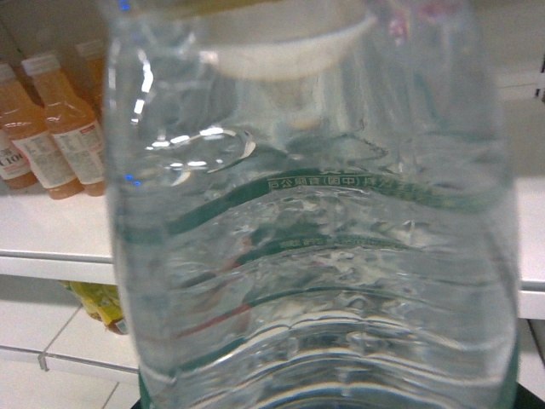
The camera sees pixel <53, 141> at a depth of 20.1 inches.
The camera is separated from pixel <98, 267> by 15.4 inches.
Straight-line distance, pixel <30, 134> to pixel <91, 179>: 4.3 inches.
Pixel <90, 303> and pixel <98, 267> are 11.0 inches apart.
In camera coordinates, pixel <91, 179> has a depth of 19.6 inches.
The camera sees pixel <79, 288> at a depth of 23.1 inches.
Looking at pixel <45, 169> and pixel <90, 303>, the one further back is pixel <90, 303>.
